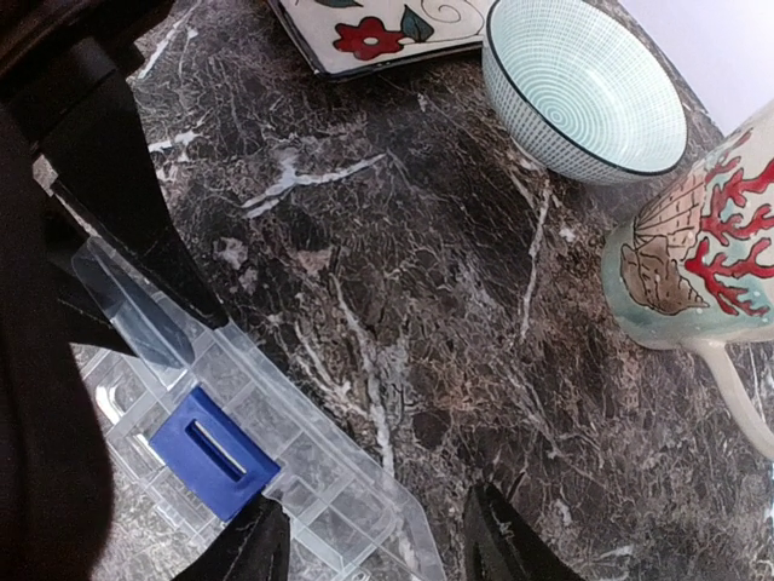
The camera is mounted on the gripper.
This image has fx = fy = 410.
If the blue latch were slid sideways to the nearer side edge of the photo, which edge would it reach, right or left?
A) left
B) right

A)

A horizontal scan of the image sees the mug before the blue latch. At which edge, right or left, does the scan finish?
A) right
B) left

B)

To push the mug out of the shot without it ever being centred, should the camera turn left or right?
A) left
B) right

A)

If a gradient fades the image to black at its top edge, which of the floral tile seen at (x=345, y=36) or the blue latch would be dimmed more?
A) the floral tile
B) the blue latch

A)

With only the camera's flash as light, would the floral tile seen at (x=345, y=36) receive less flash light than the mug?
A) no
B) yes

B)

